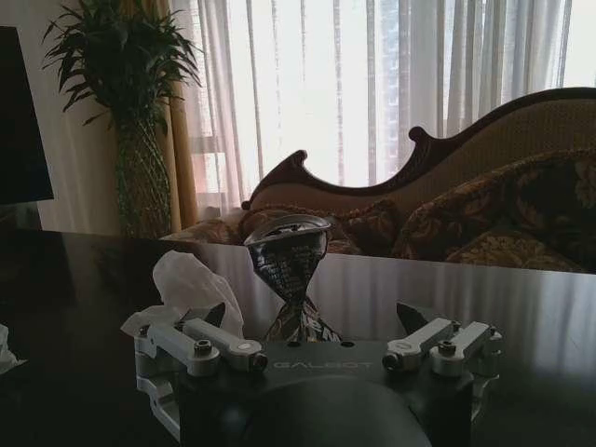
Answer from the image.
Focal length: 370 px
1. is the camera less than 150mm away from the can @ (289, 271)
no
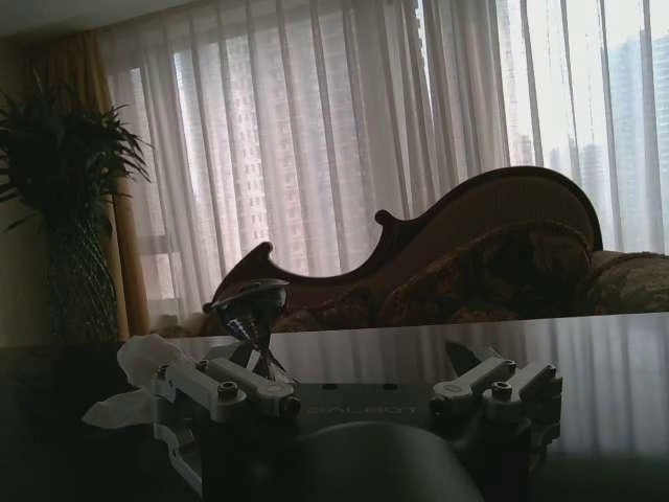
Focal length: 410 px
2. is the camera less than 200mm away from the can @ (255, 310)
no
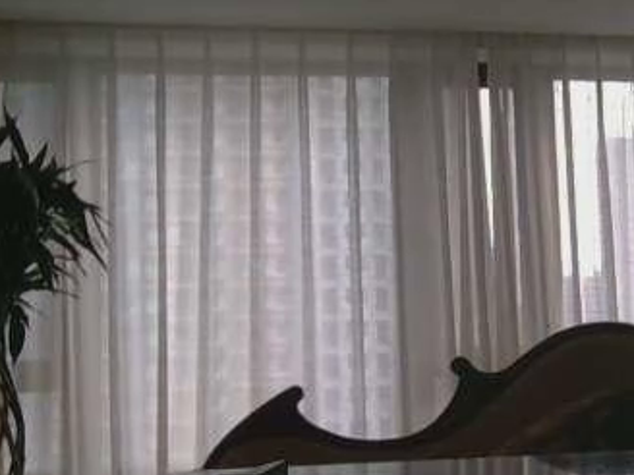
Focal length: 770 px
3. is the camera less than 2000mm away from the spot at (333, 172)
no
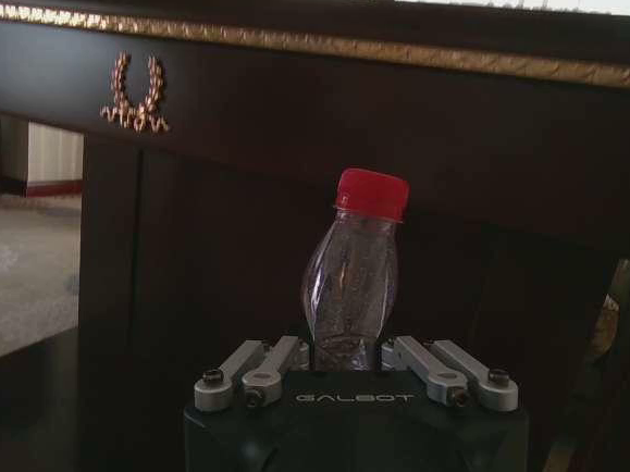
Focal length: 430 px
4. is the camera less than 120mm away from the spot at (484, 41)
no
